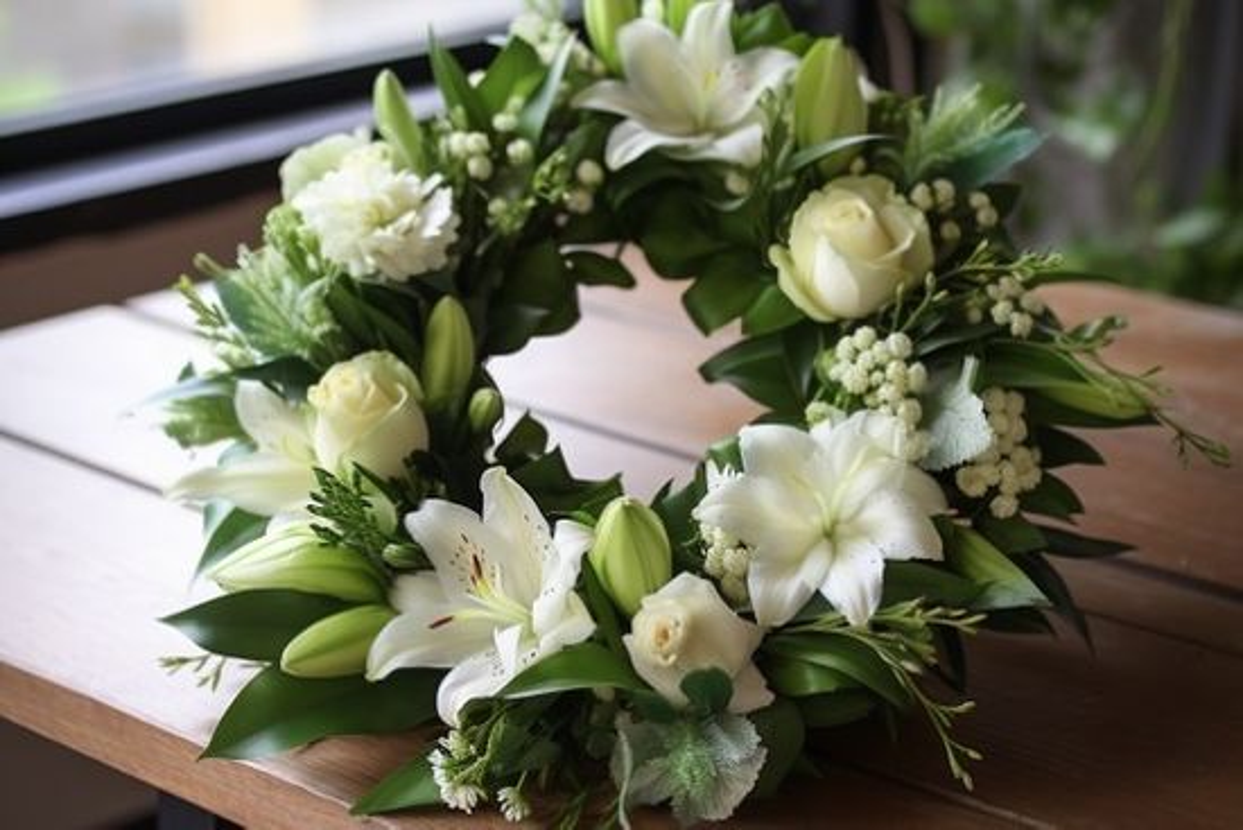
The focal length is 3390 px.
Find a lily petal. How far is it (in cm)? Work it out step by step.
Pixel: (249, 485)
Opposite edges: (168, 487), (313, 485)
Apparent span = √((313 − 168)² + (487 − 485)²) = 145 px
True span ≈ 6.4 cm
Distance from the camera = focal length × true span / apparent span = 3390 × 6.4 / 145 = 149.6 cm
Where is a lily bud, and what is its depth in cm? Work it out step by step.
Pixel: (299, 566)
Opposite edges: (215, 566), (378, 575)
Apparent span = √((378 − 215)² + (575 − 566)²) = 163 px
True span ≈ 6.8 cm
Distance from the camera = focal length × true span / apparent span = 3390 × 6.8 / 163 = 141.4 cm
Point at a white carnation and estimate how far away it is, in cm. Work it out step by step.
Pixel: (380, 215)
Opposite edges: (301, 191), (455, 240)
Apparent span = √((455 − 301)² + (240 − 191)²) = 162 px
True span ≈ 7.2 cm
Distance from the camera = focal length × true span / apparent span = 3390 × 7.2 / 162 = 150.7 cm
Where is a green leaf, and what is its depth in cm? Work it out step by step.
Pixel: (319, 711)
Opposite edges: (215, 729), (435, 693)
Apparent span = √((435 − 215)² + (729 − 693)²) = 223 px
True span ≈ 9.2 cm
Distance from the camera = focal length × true span / apparent span = 3390 × 9.2 / 223 = 139.9 cm
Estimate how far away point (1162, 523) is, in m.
1.701
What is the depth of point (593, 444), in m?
1.793
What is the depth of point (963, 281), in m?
1.501
